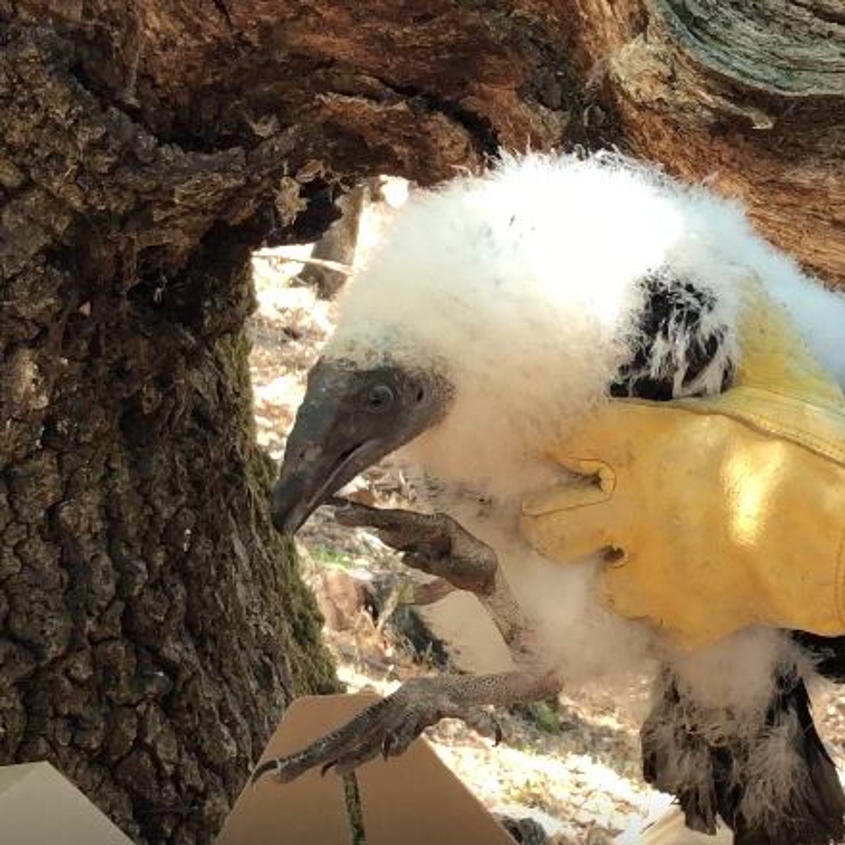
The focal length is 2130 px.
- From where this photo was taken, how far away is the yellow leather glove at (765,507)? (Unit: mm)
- I'd estimate 970 millimeters.
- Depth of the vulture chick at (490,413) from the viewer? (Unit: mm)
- 1005 millimeters.
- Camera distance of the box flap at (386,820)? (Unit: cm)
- Its depth is about 104.4 centimeters.
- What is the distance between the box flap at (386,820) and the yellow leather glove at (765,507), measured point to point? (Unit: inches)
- The distance is about 9.7 inches.
